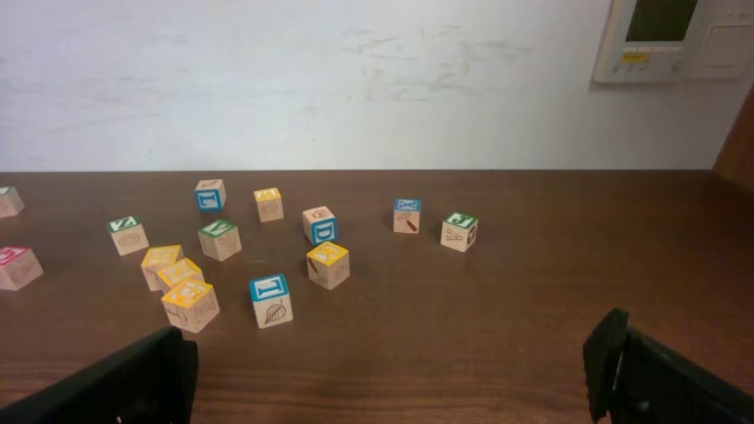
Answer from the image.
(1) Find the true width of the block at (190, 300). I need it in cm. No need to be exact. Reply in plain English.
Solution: A gripper closing on the block at (190, 300) needs an opening of about 4 cm.
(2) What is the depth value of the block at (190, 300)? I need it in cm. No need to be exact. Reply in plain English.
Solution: In this image, the depth of the block at (190, 300) is roughly 31 cm.
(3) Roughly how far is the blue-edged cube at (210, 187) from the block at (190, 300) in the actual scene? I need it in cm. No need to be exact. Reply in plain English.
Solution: As the crow flies, the blue-edged cube at (210, 187) to the block at (190, 300) is 22 cm.
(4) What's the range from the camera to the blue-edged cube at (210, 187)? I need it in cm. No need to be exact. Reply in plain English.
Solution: The camera is separated from the blue-edged cube at (210, 187) by 50 cm.
